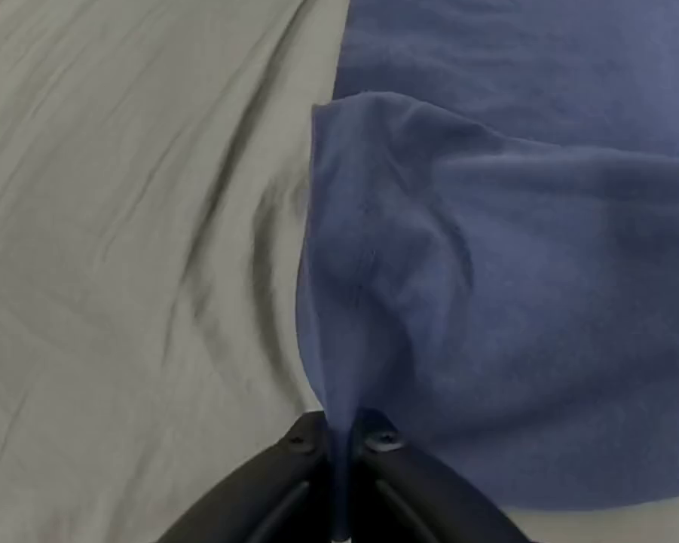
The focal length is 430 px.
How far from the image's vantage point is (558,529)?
11.1 centimetres

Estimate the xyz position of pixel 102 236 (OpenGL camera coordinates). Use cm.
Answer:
(-8.2, 1.1, -13.4)

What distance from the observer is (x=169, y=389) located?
4.64 inches

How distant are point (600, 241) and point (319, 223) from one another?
9.7cm

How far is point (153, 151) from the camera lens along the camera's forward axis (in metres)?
0.14

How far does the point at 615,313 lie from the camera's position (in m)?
0.12

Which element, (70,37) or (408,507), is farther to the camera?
(70,37)

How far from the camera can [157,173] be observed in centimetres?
14.1

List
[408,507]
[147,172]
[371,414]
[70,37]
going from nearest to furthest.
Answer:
[408,507] < [371,414] < [147,172] < [70,37]

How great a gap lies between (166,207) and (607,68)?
0.641 feet

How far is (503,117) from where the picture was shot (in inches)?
5.74

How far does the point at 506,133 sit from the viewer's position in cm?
14.3

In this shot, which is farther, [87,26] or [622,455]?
[87,26]

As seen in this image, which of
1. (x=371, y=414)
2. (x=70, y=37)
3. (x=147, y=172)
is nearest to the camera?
(x=371, y=414)

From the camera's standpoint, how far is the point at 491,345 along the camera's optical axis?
0.12 meters

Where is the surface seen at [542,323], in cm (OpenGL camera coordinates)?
(6.2, -1.7, -12.3)

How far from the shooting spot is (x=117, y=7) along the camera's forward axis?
0.579ft

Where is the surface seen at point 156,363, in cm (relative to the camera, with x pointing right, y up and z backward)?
(-5.5, -2.8, -12.0)

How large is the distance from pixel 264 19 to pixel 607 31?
16.8 centimetres

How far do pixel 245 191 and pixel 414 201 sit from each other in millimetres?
55

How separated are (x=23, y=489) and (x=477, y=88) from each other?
0.22 meters

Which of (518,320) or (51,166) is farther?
(51,166)

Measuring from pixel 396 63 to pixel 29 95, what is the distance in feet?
0.57
